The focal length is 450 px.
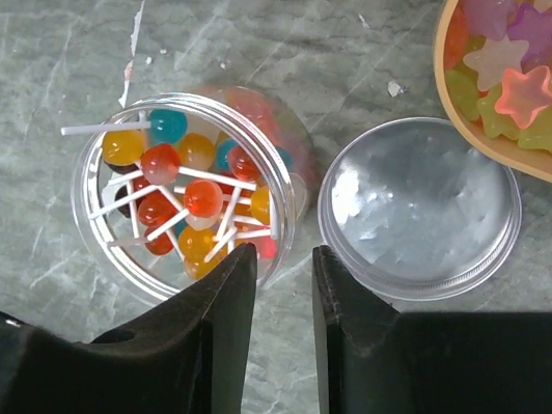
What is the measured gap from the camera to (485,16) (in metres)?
0.142

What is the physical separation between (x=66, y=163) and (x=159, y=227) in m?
0.096

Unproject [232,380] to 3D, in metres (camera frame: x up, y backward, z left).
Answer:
(-0.042, -0.111, 0.010)

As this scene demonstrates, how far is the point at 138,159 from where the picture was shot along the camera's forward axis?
165 millimetres

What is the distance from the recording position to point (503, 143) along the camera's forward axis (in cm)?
15.6

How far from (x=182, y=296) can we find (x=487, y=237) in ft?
0.495

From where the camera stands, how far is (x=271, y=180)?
0.519ft

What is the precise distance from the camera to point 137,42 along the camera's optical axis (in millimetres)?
207

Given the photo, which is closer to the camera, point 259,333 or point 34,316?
point 259,333

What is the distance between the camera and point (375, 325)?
0.253 ft

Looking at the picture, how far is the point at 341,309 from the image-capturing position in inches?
3.47

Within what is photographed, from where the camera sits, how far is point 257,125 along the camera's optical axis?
0.167 metres

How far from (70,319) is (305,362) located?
151 millimetres

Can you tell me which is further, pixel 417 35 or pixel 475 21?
pixel 417 35

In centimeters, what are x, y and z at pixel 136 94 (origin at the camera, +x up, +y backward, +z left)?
(5.3, -21.7, 6.6)

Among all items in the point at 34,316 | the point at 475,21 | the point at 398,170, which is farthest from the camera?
the point at 34,316

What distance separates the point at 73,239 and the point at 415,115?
0.199 metres

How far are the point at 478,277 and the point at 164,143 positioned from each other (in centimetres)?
15.0

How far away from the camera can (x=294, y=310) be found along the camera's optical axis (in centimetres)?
24.1

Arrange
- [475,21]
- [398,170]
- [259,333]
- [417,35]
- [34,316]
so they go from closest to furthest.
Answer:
[475,21], [417,35], [398,170], [259,333], [34,316]

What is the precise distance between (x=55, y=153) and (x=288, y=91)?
132 millimetres

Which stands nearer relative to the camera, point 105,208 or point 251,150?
point 251,150

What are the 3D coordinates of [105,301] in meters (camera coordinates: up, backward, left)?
(-0.056, -0.275, 0.102)
